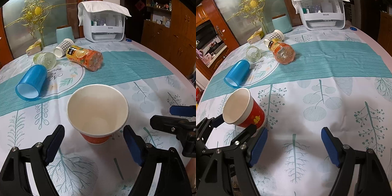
Q: The white countertop appliance at (104,30) — depth? Tell me briefly.
A: The depth is 17.4 inches.
Q: More than 9 inches between the camera and the spot at (126,172)?
A: No.
Q: depth from camera for the round tabletop at (150,84)
Tell me briefly.
A: The camera is 9.9 inches from the round tabletop at (150,84).
Q: What is the distance between the camera and the spot at (61,172)? Tell me briefly.
A: Its depth is about 4.1 inches.
Q: Pick the farther one: the spot at (65,135) or the spot at (142,106). Tell me briefly.
A: The spot at (142,106), I'd say.
